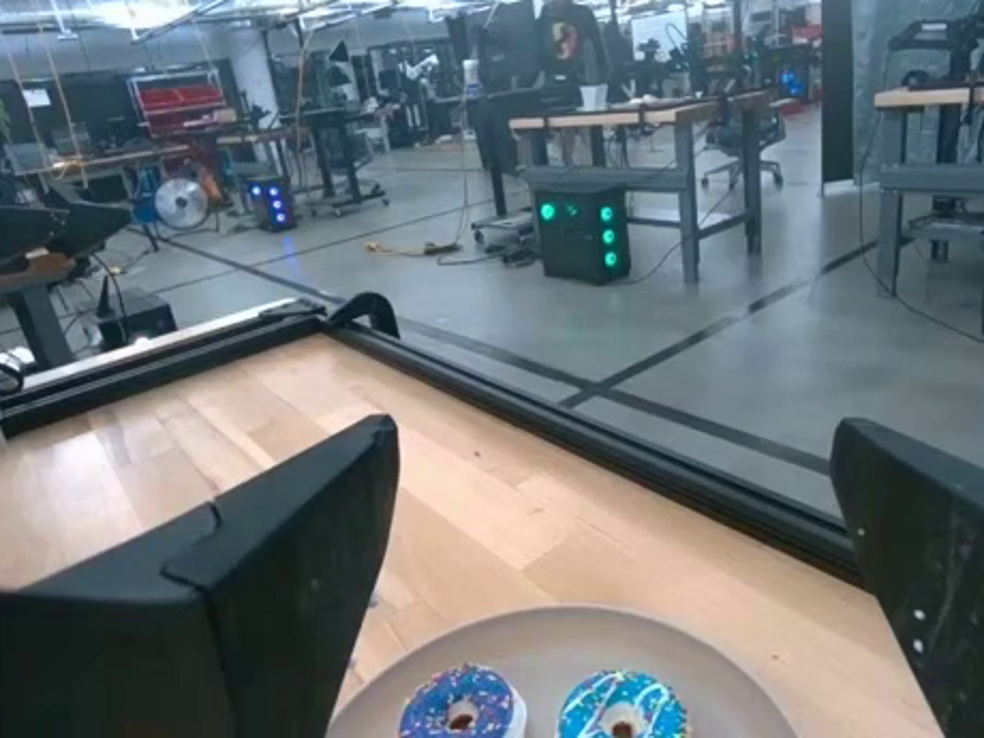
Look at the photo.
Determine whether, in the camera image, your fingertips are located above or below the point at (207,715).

above

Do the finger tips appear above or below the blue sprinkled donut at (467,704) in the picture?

above

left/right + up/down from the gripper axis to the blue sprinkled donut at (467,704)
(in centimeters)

left: 4.2 centimeters, down: 17.0 centimeters

